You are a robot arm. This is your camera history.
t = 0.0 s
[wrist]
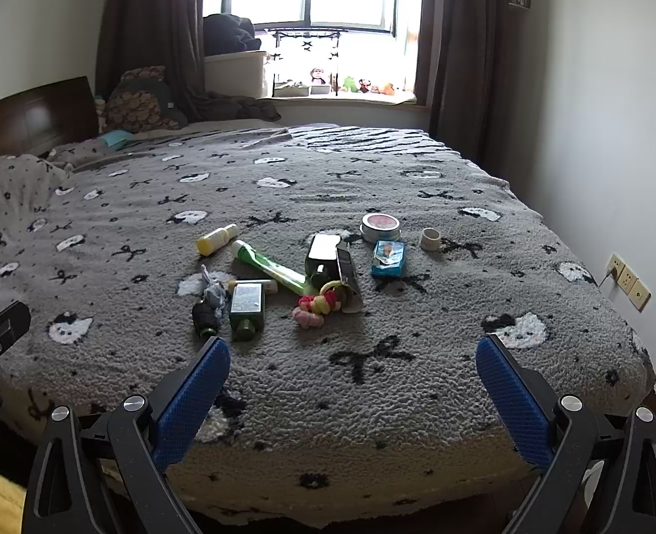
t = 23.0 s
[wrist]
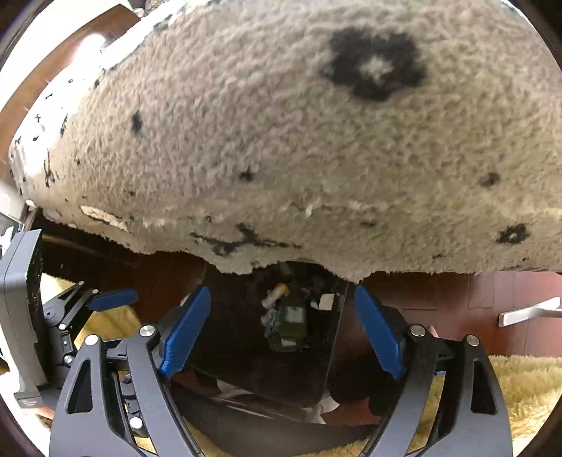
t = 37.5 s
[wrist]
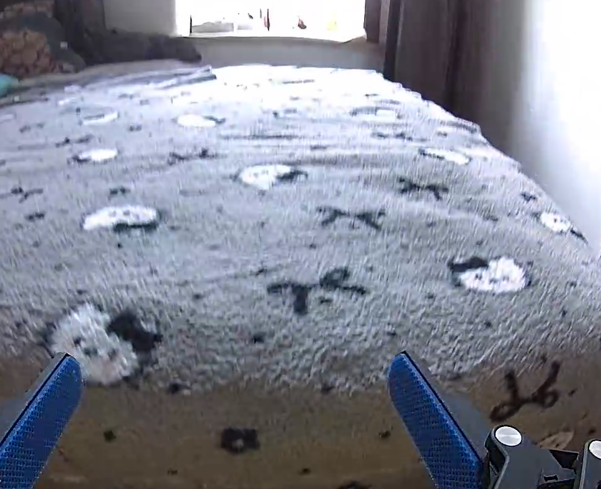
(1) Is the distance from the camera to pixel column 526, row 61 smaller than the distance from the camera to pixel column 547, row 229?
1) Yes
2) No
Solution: 2
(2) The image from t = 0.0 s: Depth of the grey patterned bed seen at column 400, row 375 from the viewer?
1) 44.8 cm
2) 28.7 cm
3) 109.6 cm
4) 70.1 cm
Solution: 2
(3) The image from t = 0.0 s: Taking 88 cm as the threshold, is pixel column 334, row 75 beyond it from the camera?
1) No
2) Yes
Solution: 2
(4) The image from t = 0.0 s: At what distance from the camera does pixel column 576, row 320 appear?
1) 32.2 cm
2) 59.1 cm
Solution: 1
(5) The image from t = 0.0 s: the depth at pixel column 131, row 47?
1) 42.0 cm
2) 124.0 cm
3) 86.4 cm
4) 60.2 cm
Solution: 2
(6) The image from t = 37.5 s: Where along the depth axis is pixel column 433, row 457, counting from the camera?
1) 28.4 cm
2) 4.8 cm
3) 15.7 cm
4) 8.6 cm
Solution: 4
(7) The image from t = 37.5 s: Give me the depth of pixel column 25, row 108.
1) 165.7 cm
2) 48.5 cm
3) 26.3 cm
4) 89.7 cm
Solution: 4
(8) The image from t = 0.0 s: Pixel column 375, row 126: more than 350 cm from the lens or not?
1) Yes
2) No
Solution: 2
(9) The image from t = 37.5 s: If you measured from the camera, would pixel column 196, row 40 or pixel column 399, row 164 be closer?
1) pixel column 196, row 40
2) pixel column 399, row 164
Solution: 2
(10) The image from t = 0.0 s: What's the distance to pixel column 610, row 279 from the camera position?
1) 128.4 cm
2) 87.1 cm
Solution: 2
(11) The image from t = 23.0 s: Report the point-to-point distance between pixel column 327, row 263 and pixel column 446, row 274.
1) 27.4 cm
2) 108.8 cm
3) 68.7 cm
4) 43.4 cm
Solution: 4
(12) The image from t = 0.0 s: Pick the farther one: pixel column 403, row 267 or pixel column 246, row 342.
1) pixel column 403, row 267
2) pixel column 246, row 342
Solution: 1
